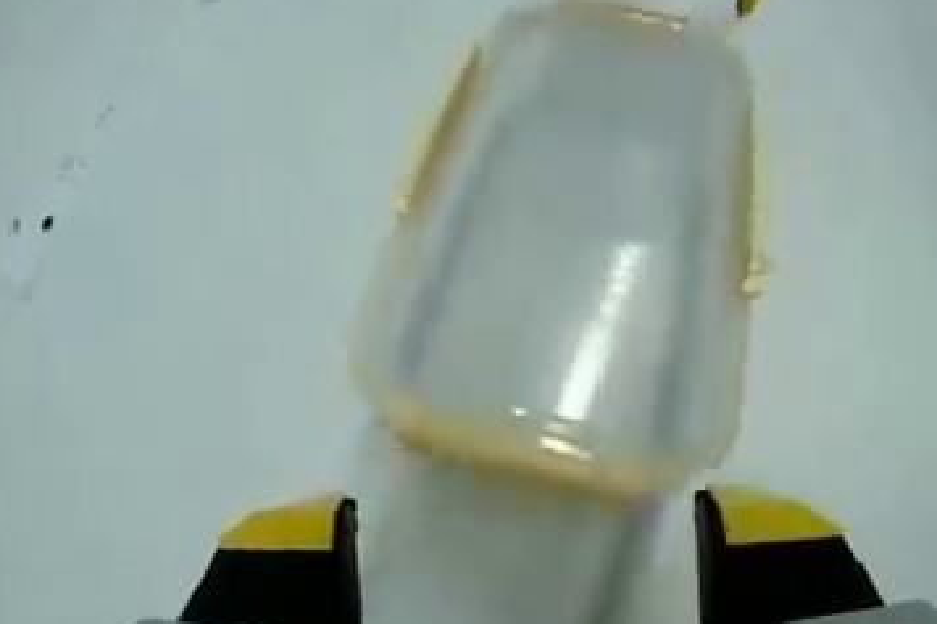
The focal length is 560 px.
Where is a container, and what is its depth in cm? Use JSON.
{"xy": [501, 348], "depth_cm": 21.3}
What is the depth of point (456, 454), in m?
0.194
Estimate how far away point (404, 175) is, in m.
0.262
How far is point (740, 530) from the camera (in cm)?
8.3
